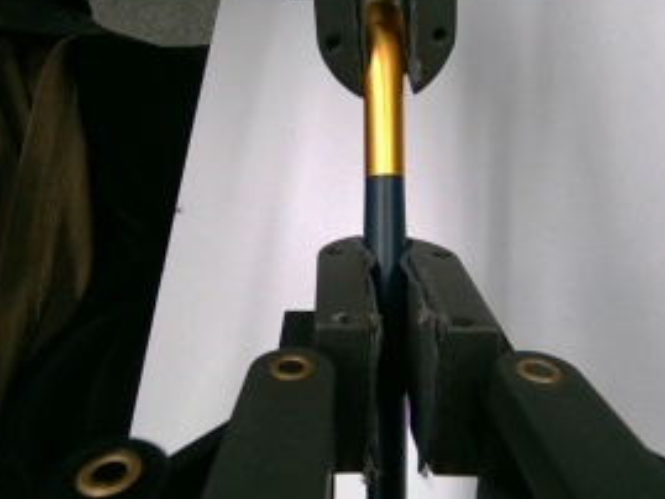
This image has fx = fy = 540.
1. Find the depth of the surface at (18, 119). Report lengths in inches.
The depth is 12.7 inches.
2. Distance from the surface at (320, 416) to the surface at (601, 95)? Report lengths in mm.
Approximately 216 millimeters.
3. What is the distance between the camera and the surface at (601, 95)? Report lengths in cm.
It's about 22.5 centimeters away.
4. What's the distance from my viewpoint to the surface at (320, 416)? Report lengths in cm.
Its depth is about 6.3 centimeters.
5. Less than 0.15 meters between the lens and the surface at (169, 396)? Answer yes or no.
no
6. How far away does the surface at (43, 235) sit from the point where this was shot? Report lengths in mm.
I'd say 306 millimeters.
